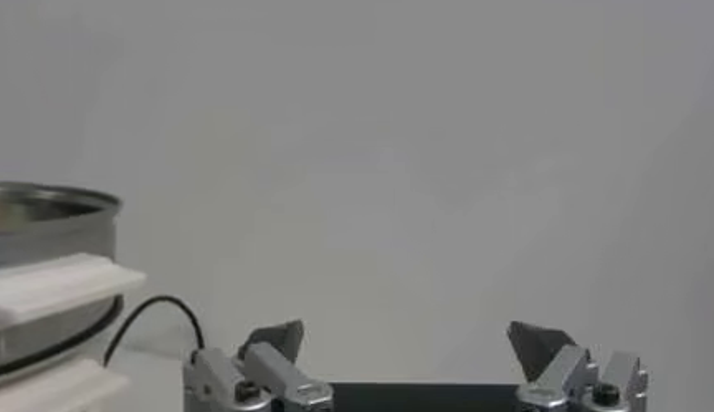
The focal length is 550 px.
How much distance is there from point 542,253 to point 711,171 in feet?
0.548

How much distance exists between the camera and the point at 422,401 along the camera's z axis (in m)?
0.157

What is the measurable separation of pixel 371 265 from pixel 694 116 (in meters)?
0.345

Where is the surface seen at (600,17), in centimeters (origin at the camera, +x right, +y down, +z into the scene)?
(22.7, -17.5, 49.6)

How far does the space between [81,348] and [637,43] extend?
50.6 centimetres

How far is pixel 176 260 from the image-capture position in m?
0.679

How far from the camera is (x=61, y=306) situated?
0.890ft

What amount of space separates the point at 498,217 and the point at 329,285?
200 mm

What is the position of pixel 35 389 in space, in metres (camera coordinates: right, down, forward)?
(-0.163, 0.093, 0.281)

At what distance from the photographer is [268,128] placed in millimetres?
627

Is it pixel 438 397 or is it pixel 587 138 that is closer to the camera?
pixel 438 397

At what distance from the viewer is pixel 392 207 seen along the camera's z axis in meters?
0.582

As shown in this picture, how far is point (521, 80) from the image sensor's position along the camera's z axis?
0.526 m

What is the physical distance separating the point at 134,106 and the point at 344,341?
385 millimetres

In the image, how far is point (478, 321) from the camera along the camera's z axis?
0.559 m

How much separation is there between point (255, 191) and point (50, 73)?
33.2 centimetres

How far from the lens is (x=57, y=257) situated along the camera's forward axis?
0.301 metres

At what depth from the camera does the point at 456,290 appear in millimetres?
564

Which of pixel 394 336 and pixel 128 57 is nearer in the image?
pixel 394 336

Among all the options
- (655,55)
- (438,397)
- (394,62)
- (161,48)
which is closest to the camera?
(438,397)

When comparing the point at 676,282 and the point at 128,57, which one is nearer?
the point at 676,282

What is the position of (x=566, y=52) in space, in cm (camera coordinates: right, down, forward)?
(19.9, -14.6, 51.0)

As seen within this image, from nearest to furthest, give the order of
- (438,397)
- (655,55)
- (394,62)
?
(438,397) → (655,55) → (394,62)
